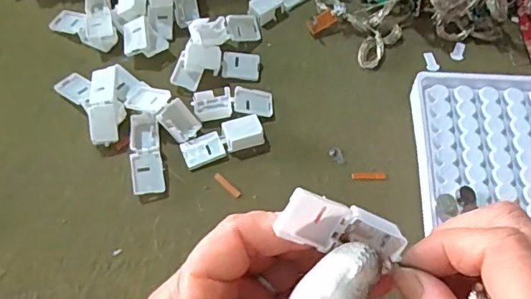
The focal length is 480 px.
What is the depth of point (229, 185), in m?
0.312
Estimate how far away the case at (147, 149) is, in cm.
31.8
